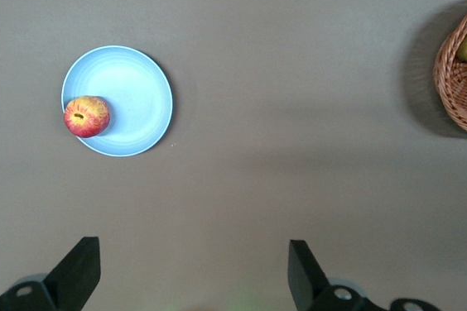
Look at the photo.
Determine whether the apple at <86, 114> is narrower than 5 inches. yes
